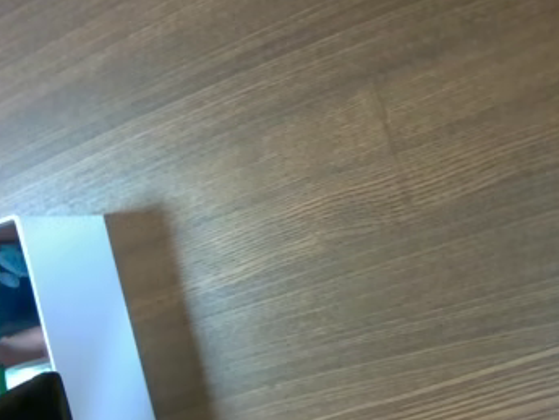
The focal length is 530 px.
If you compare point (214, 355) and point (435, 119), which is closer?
point (435, 119)

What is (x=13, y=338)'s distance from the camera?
1.551 ft

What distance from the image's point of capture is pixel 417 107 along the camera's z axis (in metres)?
0.38

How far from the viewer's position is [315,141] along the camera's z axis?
1.305 feet

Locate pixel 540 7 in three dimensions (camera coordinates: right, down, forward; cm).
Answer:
(18.3, -14.2, 35.0)

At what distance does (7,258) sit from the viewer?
411mm

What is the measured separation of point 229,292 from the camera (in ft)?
1.37

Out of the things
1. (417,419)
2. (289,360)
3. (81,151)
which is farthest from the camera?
(81,151)

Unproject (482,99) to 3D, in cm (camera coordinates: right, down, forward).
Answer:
(14.5, -7.9, 36.1)

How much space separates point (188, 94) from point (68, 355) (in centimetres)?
21.1

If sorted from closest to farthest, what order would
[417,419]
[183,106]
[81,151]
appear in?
[417,419] → [183,106] → [81,151]

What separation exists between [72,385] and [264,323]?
13.7 centimetres

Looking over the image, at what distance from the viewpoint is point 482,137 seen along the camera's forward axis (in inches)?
14.22

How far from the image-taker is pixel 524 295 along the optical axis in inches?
13.85

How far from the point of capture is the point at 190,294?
428 millimetres

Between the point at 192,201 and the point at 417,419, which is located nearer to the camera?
the point at 417,419

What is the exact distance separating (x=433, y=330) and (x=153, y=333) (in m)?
0.22

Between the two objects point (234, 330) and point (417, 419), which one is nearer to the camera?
point (417, 419)

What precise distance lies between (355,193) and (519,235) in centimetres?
12.0

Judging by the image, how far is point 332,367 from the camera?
1.289 ft

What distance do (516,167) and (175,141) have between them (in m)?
0.26

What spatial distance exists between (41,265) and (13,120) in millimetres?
175

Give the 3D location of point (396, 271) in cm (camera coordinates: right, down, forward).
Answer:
(8.6, 4.5, 37.9)
